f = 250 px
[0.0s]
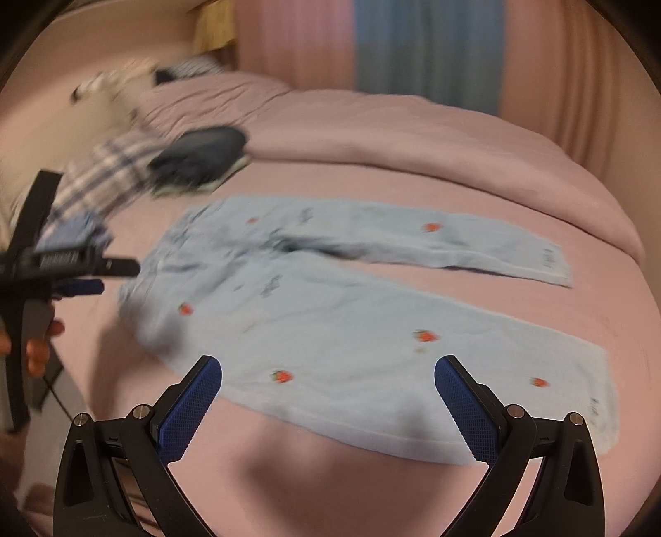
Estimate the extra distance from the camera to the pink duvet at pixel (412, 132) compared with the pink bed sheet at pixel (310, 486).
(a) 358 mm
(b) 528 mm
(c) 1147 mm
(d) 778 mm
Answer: a
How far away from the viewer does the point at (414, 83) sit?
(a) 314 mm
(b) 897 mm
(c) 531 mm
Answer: b
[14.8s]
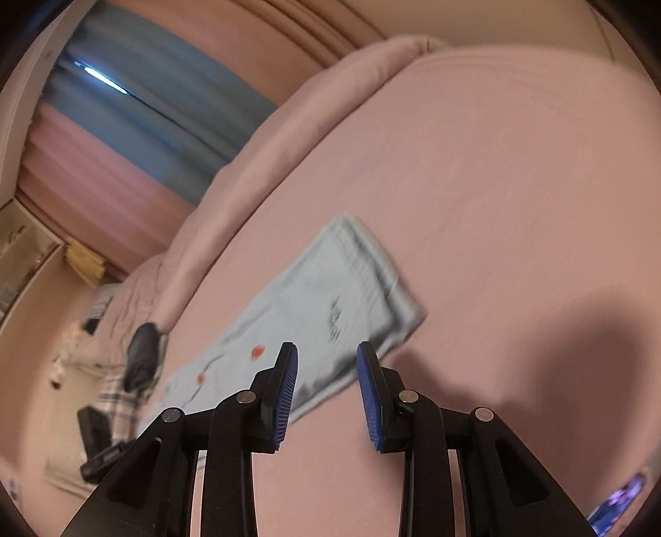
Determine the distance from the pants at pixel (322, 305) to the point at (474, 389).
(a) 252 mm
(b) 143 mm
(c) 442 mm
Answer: b
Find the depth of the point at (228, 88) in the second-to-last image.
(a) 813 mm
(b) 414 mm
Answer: a
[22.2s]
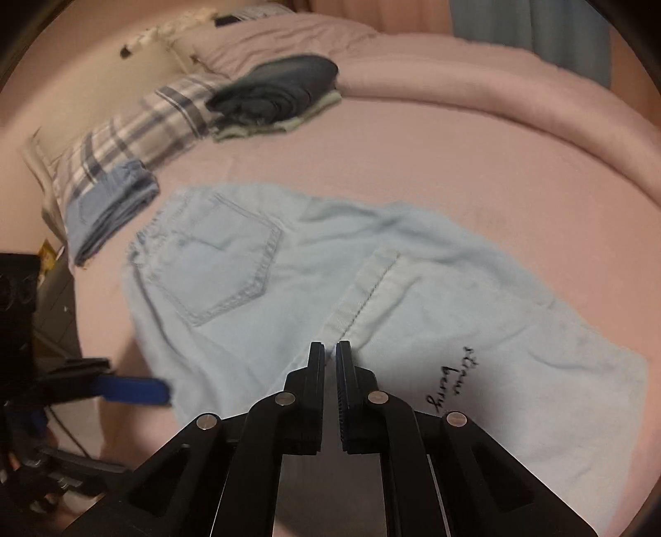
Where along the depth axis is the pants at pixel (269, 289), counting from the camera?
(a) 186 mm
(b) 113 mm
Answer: a
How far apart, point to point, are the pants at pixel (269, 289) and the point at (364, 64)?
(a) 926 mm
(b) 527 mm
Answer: b
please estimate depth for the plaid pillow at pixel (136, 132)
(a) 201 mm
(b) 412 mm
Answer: b
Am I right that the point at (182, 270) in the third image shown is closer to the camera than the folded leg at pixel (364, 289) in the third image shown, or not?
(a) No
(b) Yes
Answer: a
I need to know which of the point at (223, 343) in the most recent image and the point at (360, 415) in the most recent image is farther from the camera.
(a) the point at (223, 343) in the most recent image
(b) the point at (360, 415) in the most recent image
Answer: a
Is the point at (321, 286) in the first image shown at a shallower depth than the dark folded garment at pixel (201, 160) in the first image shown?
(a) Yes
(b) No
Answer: a
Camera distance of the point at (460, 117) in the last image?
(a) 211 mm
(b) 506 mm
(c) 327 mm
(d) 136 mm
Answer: c
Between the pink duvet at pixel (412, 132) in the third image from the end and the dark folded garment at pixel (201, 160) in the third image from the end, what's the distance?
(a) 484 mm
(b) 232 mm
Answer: a
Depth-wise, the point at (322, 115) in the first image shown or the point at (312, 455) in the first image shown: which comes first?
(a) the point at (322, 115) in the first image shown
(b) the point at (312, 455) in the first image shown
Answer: b
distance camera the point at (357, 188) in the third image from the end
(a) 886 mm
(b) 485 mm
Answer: b
